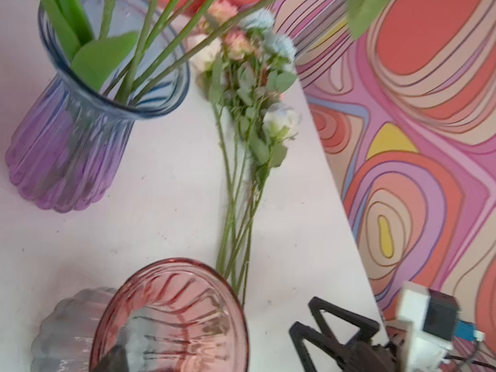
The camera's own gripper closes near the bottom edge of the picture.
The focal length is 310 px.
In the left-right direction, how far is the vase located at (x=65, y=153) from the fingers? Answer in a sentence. Seen from the wrist camera, the vase located at (x=65, y=153) is offset from the fingertips by 15.0 cm to the left.
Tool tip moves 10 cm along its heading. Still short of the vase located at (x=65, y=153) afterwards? Yes.
